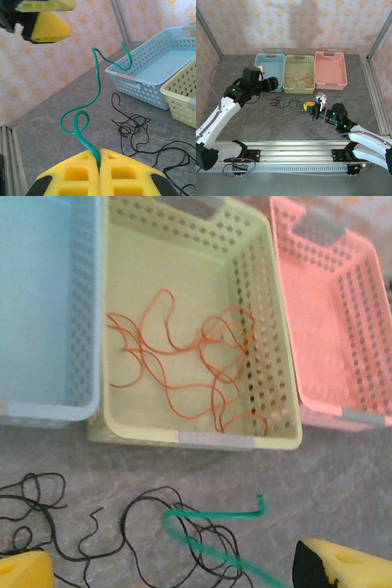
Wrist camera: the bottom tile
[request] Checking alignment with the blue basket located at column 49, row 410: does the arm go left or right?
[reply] Left.
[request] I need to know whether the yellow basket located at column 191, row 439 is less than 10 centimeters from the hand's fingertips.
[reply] No.
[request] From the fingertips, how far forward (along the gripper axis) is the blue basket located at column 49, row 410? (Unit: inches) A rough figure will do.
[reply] Roughly 7 inches.
